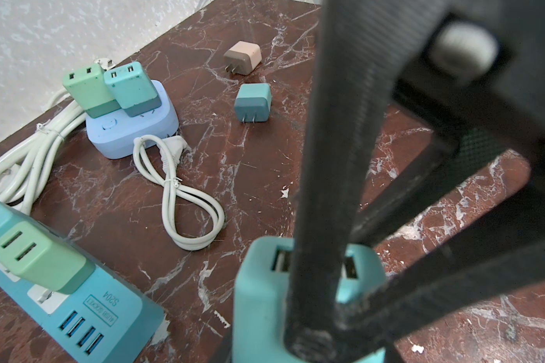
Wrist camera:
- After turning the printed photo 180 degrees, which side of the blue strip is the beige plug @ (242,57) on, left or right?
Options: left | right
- left
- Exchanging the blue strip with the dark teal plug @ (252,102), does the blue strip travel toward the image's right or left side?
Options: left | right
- right
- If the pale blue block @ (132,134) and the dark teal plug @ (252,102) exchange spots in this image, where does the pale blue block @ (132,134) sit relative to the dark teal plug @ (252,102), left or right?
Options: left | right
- right
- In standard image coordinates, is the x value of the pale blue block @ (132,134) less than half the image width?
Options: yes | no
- yes
